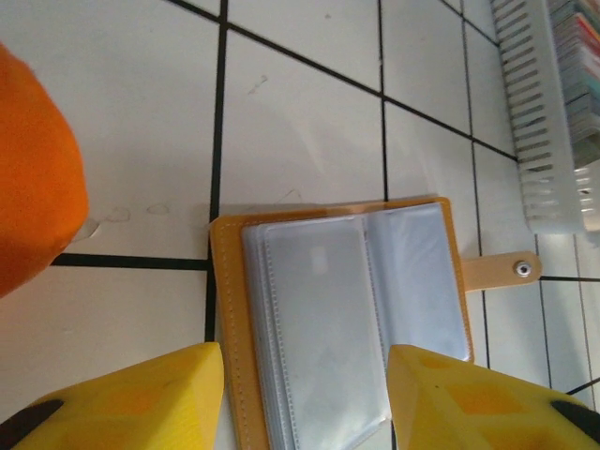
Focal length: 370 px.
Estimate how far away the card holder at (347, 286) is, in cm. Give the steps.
Physical size ≈ 9.7 cm
Edge pixels: (345, 216), (373, 432)
Size in the image = sqrt((373 - 345)^2 + (432 - 216)^2) = 218 px
Depth = focal length * physical size / size in the image = 370 * 9.7 / 218 = 16.5 cm
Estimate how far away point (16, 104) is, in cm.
6.2
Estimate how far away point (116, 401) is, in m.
0.07
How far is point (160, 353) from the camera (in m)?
0.12
